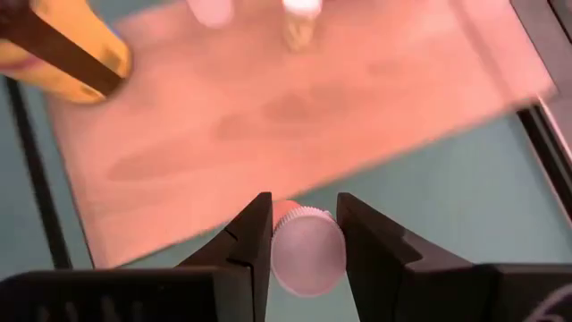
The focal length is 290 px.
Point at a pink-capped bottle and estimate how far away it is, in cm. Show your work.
Position in the image: (307, 252)
Endpoints: (306, 297), (311, 207)
Size in the image = sqrt((311 - 306)**2 + (297 - 207)**2) = 90 px
Real size ~ 2.9 cm
Distance = focal length * real size / size in the image = 290 * 2.9 / 90 = 9.3 cm
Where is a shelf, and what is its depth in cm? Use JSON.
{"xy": [295, 116], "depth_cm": 23.7}
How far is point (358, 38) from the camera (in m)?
0.25
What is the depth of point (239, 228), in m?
0.08
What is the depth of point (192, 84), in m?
0.24
